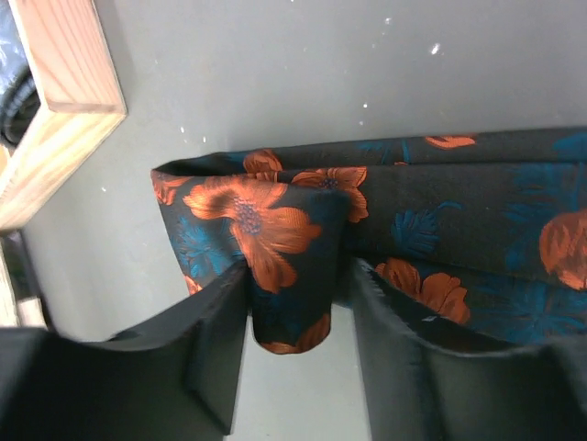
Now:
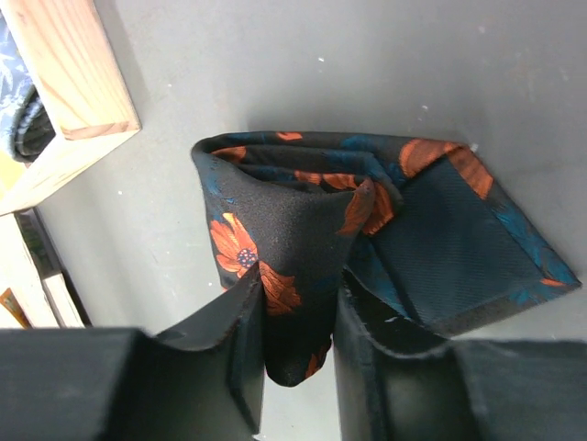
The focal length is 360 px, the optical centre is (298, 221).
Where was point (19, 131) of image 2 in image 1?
[7, 113]
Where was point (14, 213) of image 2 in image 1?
[1, 235]
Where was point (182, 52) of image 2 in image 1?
[169, 26]
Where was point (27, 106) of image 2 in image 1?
[18, 86]
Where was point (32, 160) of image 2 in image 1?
[16, 145]
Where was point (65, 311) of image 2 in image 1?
hidden
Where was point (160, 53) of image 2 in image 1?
[149, 33]
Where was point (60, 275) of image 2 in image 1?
[37, 300]
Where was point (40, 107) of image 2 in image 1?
[31, 89]
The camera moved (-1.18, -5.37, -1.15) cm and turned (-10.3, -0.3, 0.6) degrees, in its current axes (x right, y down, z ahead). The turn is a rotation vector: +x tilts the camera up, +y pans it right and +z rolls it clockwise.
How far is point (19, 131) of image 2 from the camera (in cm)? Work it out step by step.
In image 1: (7, 113)
Lens distortion: small
Without the rotation = (7, 113) rotated by (10.3, 0.3, -0.6) degrees = (-13, 42)
Disparity in y = 42 - 131 = -89 px
Pixels from centre = 42 - 221 = -179 px
Depth = (focal length * move down - pixels from centre * move ahead) / disparity = (360 * (-5.37) - (-179) * (-1.15)) / (-89) = (-1933.2 - 205.85) / (-89) = -2139.05 / (-89) = 24.0 cm
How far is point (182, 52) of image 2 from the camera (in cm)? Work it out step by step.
In image 1: (169, 26)
Lens distortion: small
Without the rotation = (169, 26) rotated by (10.3, 0.3, -0.6) degrees = (152, -66)
Disparity in y = -66 - 52 = -118 px
Pixels from centre = -66 - 221 = -287 px
Depth = (focal length * move down - pixels from centre * move ahead) / disparity = (360 * (-5.37) - (-287) * (-1.15)) / (-118) = (-1933.2 - 330.05) / (-118) = -2263.25 / (-118) = 19.2 cm
